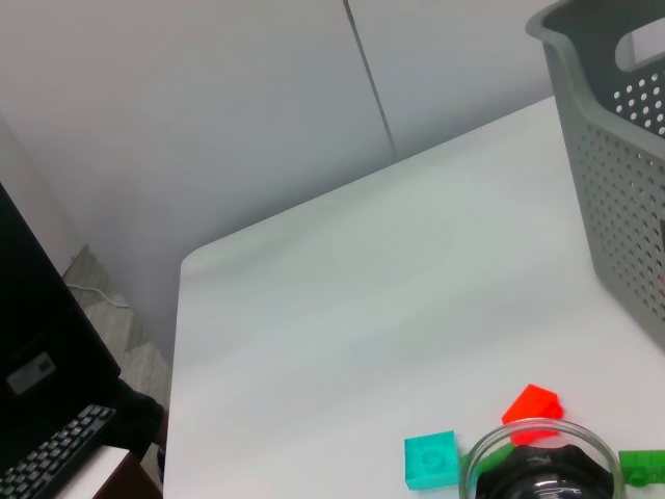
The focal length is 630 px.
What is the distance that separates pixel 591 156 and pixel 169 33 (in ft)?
1.592

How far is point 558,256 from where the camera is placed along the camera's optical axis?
0.506 metres

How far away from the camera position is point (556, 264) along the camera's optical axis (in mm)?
498

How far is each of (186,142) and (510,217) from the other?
14.99 inches

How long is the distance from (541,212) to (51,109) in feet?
1.710

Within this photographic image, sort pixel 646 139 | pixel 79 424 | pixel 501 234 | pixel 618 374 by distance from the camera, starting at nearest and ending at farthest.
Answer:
pixel 646 139, pixel 618 374, pixel 501 234, pixel 79 424

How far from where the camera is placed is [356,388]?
464 mm

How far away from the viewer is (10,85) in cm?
67.1

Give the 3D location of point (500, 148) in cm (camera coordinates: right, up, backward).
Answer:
(17.9, 11.5, -70.1)

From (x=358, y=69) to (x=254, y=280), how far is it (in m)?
0.283

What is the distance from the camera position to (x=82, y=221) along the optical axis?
0.748m

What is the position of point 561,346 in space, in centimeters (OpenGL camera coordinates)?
(14.9, -6.4, -42.5)

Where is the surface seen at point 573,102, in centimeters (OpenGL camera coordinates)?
(13.0, 8.3, -35.4)

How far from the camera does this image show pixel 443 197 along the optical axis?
0.654 meters

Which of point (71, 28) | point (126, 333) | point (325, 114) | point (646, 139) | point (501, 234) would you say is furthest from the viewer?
point (126, 333)

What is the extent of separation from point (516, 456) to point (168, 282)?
56.4cm

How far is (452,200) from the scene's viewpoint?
643mm

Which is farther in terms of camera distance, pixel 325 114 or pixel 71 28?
pixel 325 114

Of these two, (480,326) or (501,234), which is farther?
(501,234)

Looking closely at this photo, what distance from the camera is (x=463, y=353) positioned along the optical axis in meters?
0.454

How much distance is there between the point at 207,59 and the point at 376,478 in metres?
0.498

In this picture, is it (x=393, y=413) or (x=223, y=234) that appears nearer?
(x=393, y=413)

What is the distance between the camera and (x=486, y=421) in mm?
397
